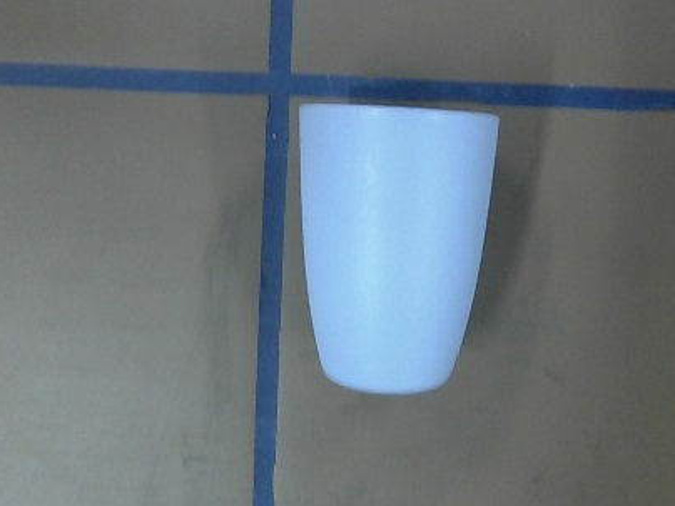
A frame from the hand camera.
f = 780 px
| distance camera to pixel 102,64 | 35.8 centimetres. |
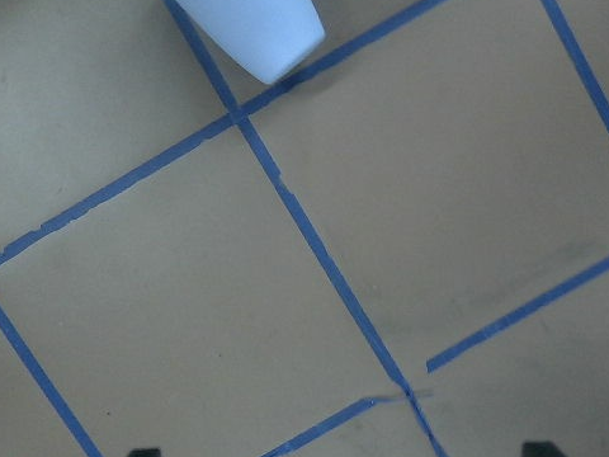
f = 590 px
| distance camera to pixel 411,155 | 44.9 centimetres. |
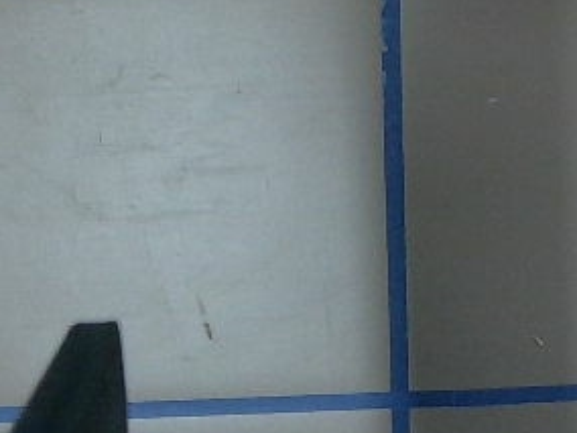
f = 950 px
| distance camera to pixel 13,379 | 53.5 centimetres. |
